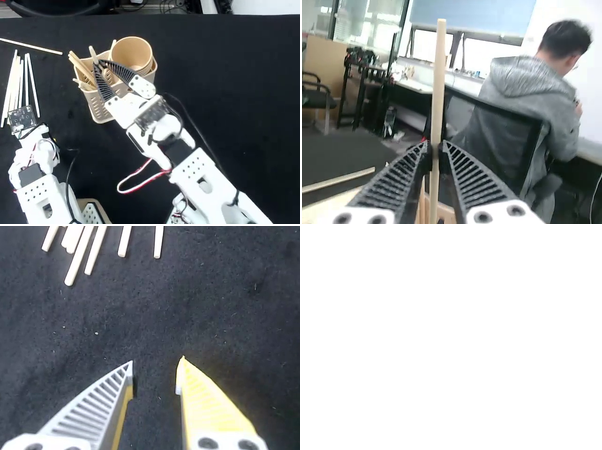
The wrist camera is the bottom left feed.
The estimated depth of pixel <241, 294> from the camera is six inches.
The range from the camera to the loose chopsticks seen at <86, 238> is seven inches.
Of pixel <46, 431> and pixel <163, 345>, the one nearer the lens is pixel <46, 431>.
